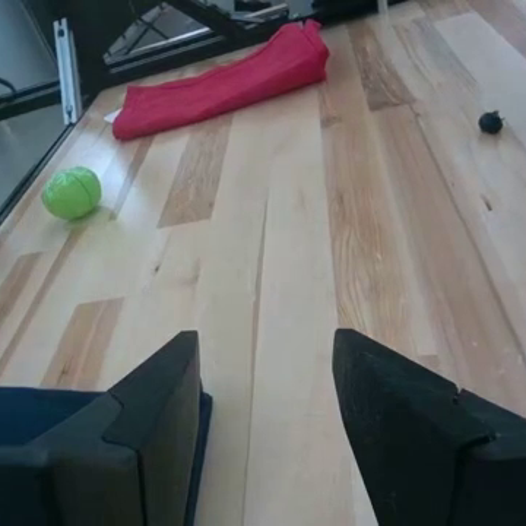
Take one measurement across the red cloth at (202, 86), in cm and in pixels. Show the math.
Actual span ≈ 23.9 cm
Opposite edges: (120, 114), (325, 45)
Apparent span = sqrt((325 - 120)^2 + (114 - 45)^2) = 216 px
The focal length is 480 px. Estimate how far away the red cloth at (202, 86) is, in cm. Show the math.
Depth = focal length * actual span / apparent span = 480 * 23.9 / 216 = 53.1 cm
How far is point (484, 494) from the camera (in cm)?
5.4
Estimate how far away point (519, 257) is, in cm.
24.3
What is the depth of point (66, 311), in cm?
32.9
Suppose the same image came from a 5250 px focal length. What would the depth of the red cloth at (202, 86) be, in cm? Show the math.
Depth = focal length * actual span / apparent span = 5250 * 23.9 / 216 = 580.9 cm
